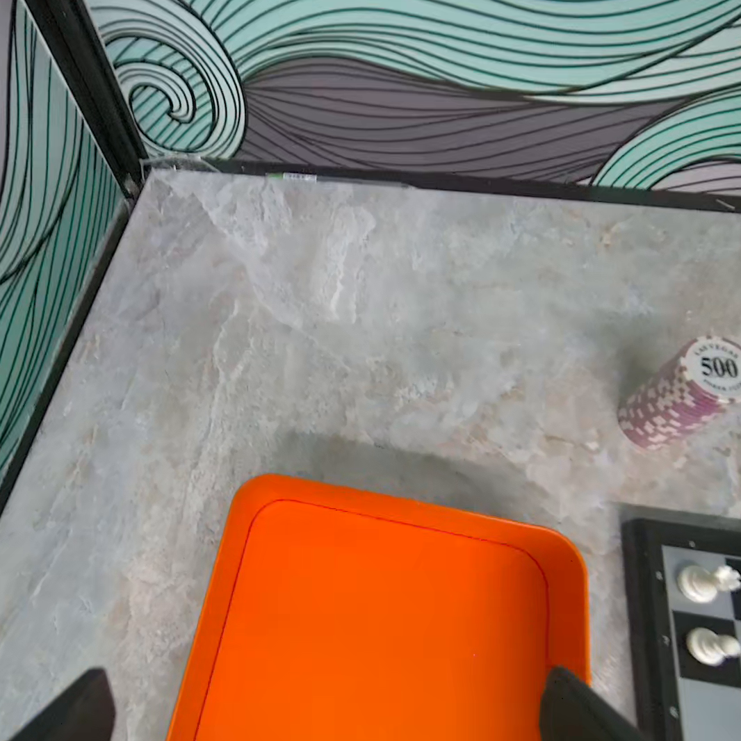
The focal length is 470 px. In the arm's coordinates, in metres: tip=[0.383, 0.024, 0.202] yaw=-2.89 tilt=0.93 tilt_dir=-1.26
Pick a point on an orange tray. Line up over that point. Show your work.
Orange tray: pixel (392, 618)
Going straight down, the gripper lands at: (347, 677)
Gap right in the image ≈ 0.027 m
Gap up in the image ≈ 0.028 m
Image right, in the arm's axes = (cos(yaw), sin(yaw)) = (cos(-2.89), sin(-2.89)) = (-0.969, -0.249)
Image up, in the arm's axes = (-sin(yaw), cos(yaw)) = (0.249, -0.969)
Move = gap right · image right + gap up · image up = 0.027 · (-0.969, -0.249) + 0.028 · (0.249, -0.969) = (-0.019, -0.034) m
Goal = tip + move = (0.383, 0.024) + (-0.019, -0.034) = (0.364, -0.010) m
Distance to move = √((-0.019)² + (-0.034)²) = 0.039 m
Lined up already (within 0.02 m)? 0.039 ≥ 0.02, so no
